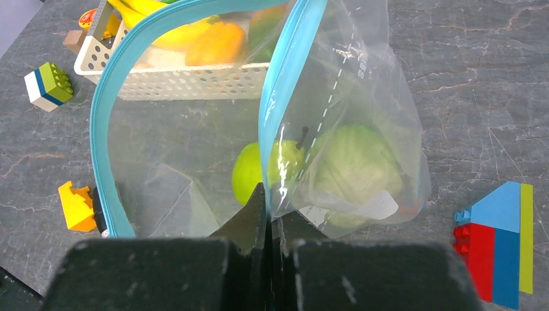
(1) Depth-wise, the point at x=287, y=97 or the point at x=471, y=131: which comes first?
Solution: the point at x=287, y=97
(2) Compare the point at x=485, y=256 with the point at x=428, y=190: which one is closer to the camera?
Solution: the point at x=485, y=256
(3) Tell me the distance from the camera to the point at x=234, y=110. (in cm)
Solution: 39.1 cm
(4) what depth is the point at x=209, y=203 at
(in cm)
Solution: 35.0 cm
(5) How far off is the point at x=138, y=86 from whoever took this picture (cm)?
Solution: 39.9 cm
(6) Taking depth into account, what's the distance between the point at x=209, y=203 and the point at x=471, y=131 (cm)?
Solution: 32.0 cm
(7) How far does the point at x=428, y=190 sit from the point at x=234, y=110 (cm)?
Solution: 26.0 cm
